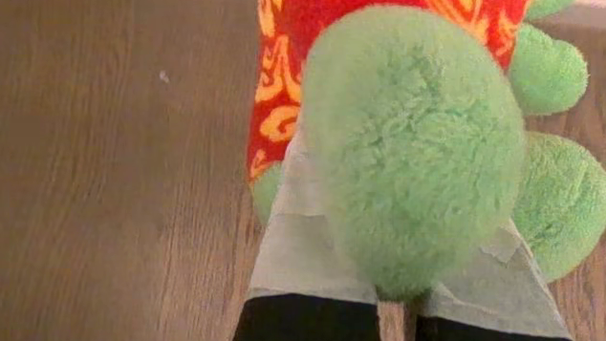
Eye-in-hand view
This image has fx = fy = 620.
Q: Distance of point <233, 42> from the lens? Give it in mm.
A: approximately 679 mm
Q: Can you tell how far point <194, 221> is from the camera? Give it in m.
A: approximately 0.654 m
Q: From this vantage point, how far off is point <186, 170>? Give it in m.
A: approximately 0.660 m
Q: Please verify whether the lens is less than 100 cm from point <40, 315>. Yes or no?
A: yes
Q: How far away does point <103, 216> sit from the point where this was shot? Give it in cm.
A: approximately 65.3 cm
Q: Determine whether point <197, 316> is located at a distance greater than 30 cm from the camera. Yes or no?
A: yes
